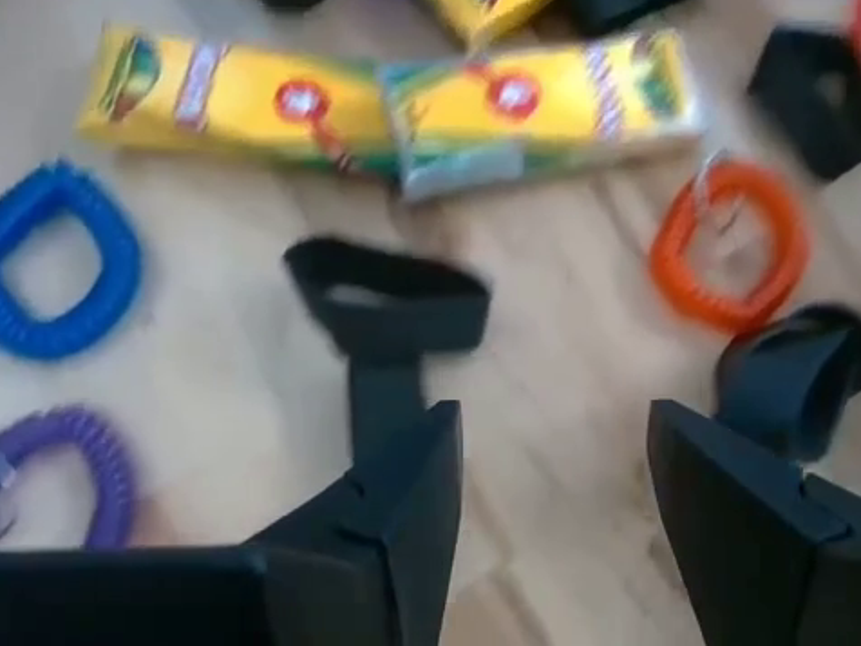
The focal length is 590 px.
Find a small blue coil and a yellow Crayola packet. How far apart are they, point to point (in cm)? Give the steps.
Small blue coil: at (58, 192), depth ≈ 16.7 cm
Yellow Crayola packet: at (187, 95), depth ≈ 16.5 cm
Gap in the image plane ≈ 4.7 cm
Depth gap = 16.7 - 16.5 = 0.2 cm
Distance = √(gap in the image plane² + depth gap²) = √(4.7² + 0.2²) = 4.7 cm
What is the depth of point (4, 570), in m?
0.034
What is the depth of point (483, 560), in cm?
15.6
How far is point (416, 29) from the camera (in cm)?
19.9
